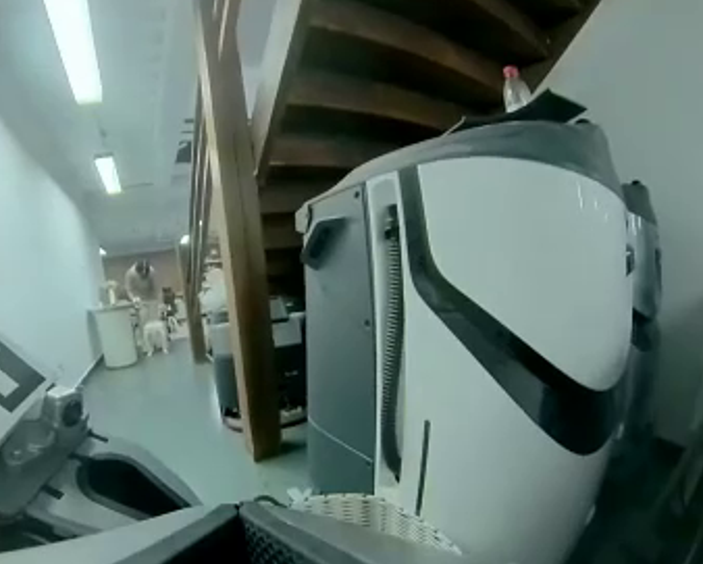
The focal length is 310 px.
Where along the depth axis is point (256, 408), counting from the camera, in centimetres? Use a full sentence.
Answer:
The distance between the lens and point (256, 408) is 129.5 cm.
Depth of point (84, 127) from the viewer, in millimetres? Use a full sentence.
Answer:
Point (84, 127) appears at a camera distance of 2080 mm.
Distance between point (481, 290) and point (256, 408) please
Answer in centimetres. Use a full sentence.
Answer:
The straight-line distance between point (481, 290) and point (256, 408) is 115.2 cm.
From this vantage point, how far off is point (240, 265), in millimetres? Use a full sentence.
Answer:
The distance between the lens and point (240, 265) is 1235 mm.
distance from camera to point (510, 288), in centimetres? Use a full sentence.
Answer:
From the viewpoint of this photo, point (510, 288) is 45.9 cm away.
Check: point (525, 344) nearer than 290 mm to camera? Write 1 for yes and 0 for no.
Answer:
0
